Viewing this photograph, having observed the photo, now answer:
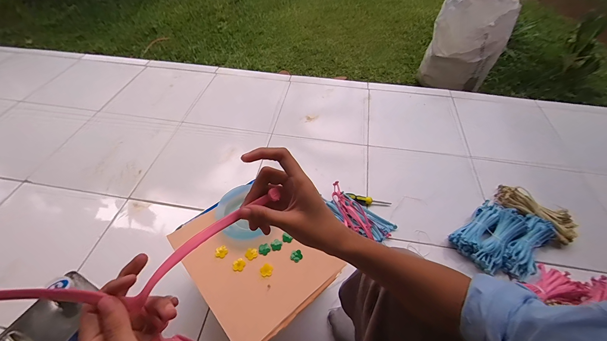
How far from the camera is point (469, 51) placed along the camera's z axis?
136.1 centimetres

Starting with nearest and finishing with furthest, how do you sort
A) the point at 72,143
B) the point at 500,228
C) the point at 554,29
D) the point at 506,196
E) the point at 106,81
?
the point at 500,228
the point at 506,196
the point at 72,143
the point at 106,81
the point at 554,29

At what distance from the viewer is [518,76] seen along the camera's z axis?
5.435 feet

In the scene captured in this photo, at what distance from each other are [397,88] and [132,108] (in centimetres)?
119.8

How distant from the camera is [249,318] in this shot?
0.45m

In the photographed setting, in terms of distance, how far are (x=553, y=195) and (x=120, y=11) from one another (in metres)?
3.03

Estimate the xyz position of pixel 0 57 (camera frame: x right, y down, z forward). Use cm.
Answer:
(-163.8, -61.2, 142.7)

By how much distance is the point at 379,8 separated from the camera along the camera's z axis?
7.758 ft

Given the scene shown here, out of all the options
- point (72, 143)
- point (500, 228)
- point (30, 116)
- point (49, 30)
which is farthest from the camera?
point (49, 30)

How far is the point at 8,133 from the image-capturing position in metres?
1.10

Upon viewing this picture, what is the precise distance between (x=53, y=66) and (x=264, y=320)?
176.2 centimetres

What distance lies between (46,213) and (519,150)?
1.95m

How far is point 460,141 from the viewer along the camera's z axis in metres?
1.24

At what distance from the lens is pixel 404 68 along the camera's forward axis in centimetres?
179.4

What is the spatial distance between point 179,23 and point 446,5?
1853mm

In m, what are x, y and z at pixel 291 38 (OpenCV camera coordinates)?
(-0.092, -0.999, 2.006)

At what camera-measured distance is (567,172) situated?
0.92m

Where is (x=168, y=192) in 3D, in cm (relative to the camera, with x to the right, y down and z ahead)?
(-45.8, 7.4, 89.4)

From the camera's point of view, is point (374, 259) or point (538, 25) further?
point (538, 25)

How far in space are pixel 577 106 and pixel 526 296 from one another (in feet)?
4.18

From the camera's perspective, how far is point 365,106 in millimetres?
1196

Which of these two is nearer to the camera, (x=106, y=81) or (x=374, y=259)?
(x=374, y=259)

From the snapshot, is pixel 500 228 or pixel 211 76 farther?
pixel 211 76
